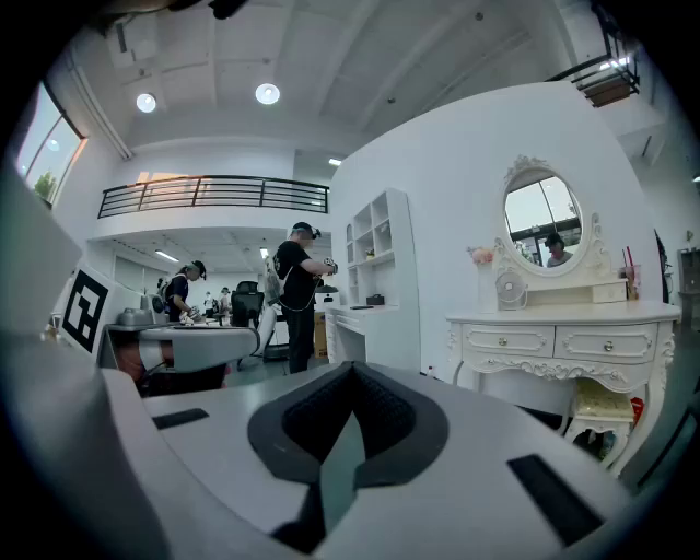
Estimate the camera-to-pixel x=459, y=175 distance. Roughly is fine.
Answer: 1.0 m
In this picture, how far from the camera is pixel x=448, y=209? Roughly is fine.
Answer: 1.1 m
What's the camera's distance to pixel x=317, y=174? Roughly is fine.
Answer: 4.0 m
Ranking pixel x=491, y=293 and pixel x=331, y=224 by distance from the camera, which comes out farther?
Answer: pixel x=331, y=224
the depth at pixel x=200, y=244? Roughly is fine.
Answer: 3.5 m
